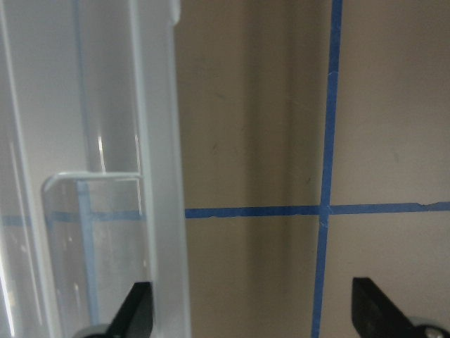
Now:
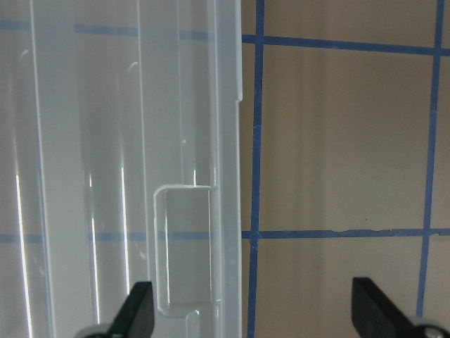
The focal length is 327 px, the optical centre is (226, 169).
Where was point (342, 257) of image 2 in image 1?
[428, 234]
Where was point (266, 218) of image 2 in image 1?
[340, 189]
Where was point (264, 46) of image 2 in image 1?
out of view
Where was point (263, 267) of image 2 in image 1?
[333, 247]
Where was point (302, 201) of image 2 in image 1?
[384, 167]
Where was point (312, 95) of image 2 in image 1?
[404, 31]
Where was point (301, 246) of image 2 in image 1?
[380, 222]
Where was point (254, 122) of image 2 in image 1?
[329, 68]
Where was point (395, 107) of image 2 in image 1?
out of view
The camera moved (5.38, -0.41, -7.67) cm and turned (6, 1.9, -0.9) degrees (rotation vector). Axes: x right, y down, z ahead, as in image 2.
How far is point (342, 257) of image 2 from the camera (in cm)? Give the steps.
Match in image 1: (428, 234)
Lens distortion: small
With the camera's turn undone = (428, 234) rotated by (-6, -1.9, 0.9) degrees = (417, 272)
Parallax in x = 417 - 342 = 75 px
Pixels from centre = 417 - 226 = 191 px
Depth = (focal length · move right - pixels from centre · move ahead) / parallax = (327 · 5.38 - 191 · (-7.67)) / 75 = (1759.26 - (-1464.97)) / 75 = 3224.23 / 75 = 43.0 cm
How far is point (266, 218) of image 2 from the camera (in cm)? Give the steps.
Match in image 1: (340, 189)
Lens distortion: small
With the camera's turn undone = (340, 189) rotated by (-6, -1.9, 0.9) degrees = (329, 225)
Parallax in x = 329 - 266 = 63 px
Pixels from centre = 329 - 226 = 103 px
Depth = (focal length · move right - pixels from centre · move ahead) / parallax = (327 · 5.38 - 103 · (-7.67)) / 63 = (1759.26 - (-790.01)) / 63 = 2549.27 / 63 = 40.5 cm
